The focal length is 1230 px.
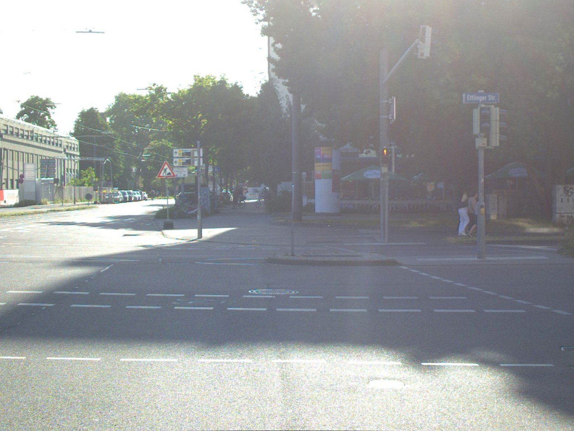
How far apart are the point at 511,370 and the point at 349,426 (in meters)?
3.33

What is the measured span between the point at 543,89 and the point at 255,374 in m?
33.9

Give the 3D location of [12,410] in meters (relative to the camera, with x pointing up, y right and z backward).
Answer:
(-1.38, -1.96, -8.76)

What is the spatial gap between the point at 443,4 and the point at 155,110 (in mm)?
35933

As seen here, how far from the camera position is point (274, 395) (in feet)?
32.0

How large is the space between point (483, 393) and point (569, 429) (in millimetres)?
1537

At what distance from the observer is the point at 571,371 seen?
11256 millimetres

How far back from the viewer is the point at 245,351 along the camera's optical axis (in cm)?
1217

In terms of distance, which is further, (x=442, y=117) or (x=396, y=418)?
(x=442, y=117)

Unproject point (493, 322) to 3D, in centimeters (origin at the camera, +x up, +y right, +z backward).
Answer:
(-132, 256, -1530)

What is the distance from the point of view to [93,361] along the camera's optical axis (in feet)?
37.4

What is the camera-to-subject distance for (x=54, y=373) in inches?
417

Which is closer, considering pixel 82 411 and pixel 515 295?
pixel 82 411

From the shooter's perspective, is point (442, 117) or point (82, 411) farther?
point (442, 117)

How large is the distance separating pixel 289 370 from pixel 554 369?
248 cm

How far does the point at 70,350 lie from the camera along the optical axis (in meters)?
12.1

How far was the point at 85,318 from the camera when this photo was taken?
593 inches

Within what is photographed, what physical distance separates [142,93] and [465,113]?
39145mm

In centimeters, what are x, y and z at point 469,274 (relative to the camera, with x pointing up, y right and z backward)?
(-106, 329, -2215)

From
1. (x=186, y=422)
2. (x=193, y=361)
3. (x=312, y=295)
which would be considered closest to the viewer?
(x=186, y=422)

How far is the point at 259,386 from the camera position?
10.1m

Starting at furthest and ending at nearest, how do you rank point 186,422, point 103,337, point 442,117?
point 442,117
point 103,337
point 186,422

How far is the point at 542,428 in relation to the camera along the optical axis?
849cm
